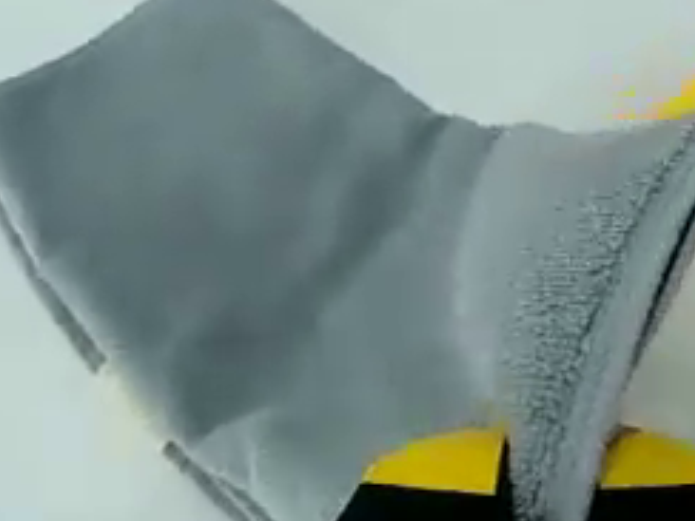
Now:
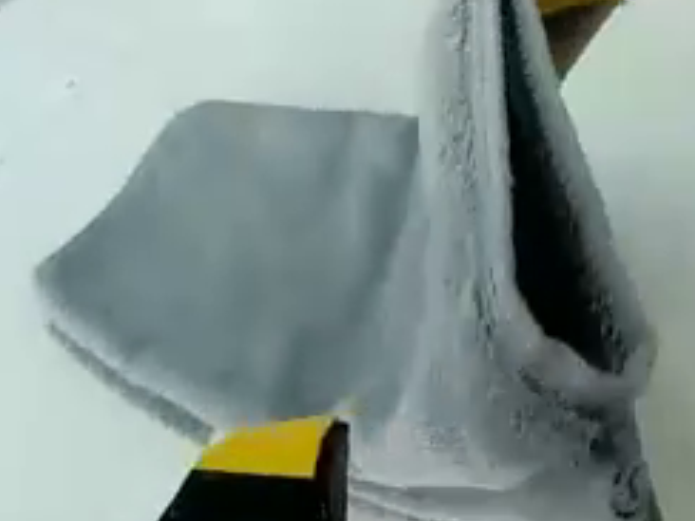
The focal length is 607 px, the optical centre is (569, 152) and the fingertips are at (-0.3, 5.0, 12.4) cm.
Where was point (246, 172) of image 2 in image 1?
[237, 84]
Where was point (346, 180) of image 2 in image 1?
[339, 147]
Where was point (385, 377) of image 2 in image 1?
[313, 409]
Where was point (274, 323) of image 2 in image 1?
[207, 284]
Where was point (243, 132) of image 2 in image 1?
[249, 33]
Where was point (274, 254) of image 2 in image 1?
[234, 201]
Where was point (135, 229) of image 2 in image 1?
[98, 92]
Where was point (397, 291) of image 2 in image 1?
[358, 313]
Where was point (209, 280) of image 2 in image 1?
[155, 196]
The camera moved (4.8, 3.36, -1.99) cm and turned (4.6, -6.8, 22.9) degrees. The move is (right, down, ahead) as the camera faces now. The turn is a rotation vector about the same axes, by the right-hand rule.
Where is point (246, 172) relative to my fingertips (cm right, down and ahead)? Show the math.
Match in image 1: (237, 84)
Lens distortion: noticeable, but triangulation still works here
Corrected for the turn = (237, 84) rotated by (-4.6, 6.8, -22.9) degrees = (332, 248)
Parallax in x = 332 − 246 = 86 px
Pixels from centre = 332 − 569 = -237 px
Depth = (focal length × move right − pixels from centre × move ahead) ÷ parallax = (607 × 4.8 − (-237) × (-1.99)) ÷ 86 = (2913.6 − 471.63) ÷ 86 = 2441.97 ÷ 86 = 28.4 cm
Right of the camera ≈ -16.8 cm
Down from the camera ≈ 1.0 cm
Offset = (right, down, depth) − fingertips = (-16.8, 1.0, 28.4) − (-0.3, 5.0, 12.4) = (-16.5, -4.0, 16.0) cm
Would the fingertips close on that exact spot? no
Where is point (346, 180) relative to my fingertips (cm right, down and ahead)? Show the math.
Match in image 1: (339, 147)
Lens distortion: small
Corrected for the turn = (339, 147) rotated by (-4.6, 6.8, -22.9) degrees = (440, 268)
Parallax in x = 440 − 346 = 94 px
Pixels from centre = 440 − 569 = -129 px
Depth = (focal length × move right − pixels from centre × move ahead) ÷ parallax = (607 × 4.8 − (-129) × (-1.99)) ÷ 94 = (2913.6 − 256.71) ÷ 94 = 2656.89 ÷ 94 = 28.3 cm
Right of the camera ≈ -10.9 cm
Down from the camera ≈ 1.4 cm
Offset = (right, down, depth) − fingertips = (-10.9, 1.4, 28.3) − (-0.3, 5.0, 12.4) = (-10.6, -3.6, 15.9) cm
Would the fingertips close on that exact spot? no
